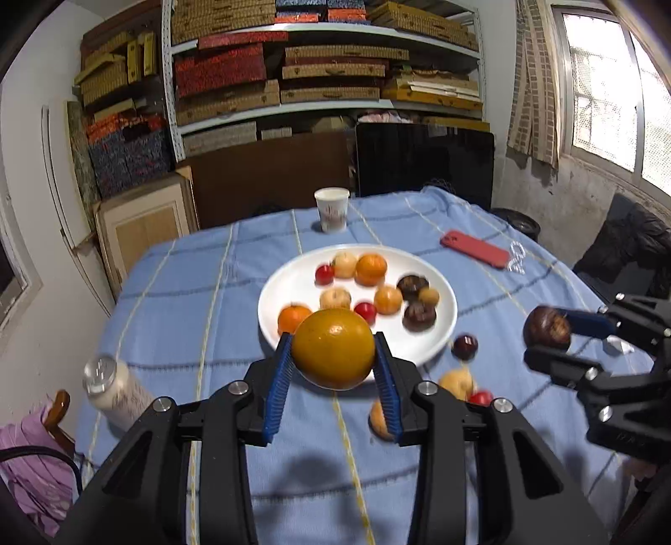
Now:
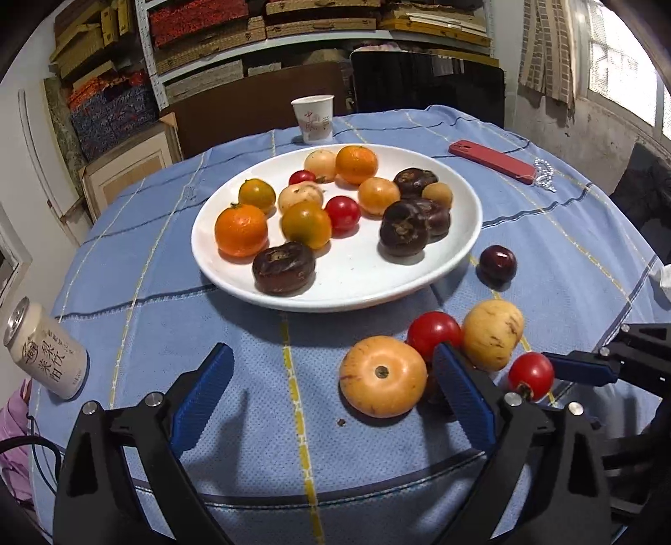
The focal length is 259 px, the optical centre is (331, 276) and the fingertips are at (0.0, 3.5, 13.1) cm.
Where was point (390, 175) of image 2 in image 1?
[395, 278]
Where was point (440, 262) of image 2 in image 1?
[429, 347]
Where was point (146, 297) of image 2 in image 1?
[214, 361]
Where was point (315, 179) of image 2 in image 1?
[337, 274]
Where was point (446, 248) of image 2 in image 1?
[433, 336]
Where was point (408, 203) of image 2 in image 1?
[409, 306]
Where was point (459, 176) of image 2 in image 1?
[443, 279]
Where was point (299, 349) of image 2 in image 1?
[342, 400]
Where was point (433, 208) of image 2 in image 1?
[425, 310]
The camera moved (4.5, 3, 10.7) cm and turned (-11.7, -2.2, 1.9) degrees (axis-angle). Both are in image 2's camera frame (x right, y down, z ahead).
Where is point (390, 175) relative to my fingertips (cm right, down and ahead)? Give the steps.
Match in image 1: (395, 278)
Lens distortion: too large to triangulate
Estimated depth ≈ 27.4 cm
Right of the camera ≈ 6.7 cm
Down from the camera ≈ -11.5 cm
From the fingertips = (right, down, depth) - fingertips = (6.7, -11.5, 27.4) - (0.0, 3.5, 13.1) = (6.7, -15.0, 14.3) cm
Between the fingers? no
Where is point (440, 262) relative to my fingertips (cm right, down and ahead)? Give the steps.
Match in image 1: (429, 347)
Lens distortion: too large to triangulate
Estimated depth ≈ 16.9 cm
Right of the camera ≈ 7.6 cm
Down from the camera ≈ -1.0 cm
From the fingertips = (right, down, depth) - fingertips = (7.6, -1.0, 16.9) - (0.0, 3.5, 13.1) = (7.6, -4.5, 3.8) cm
Between the fingers? no
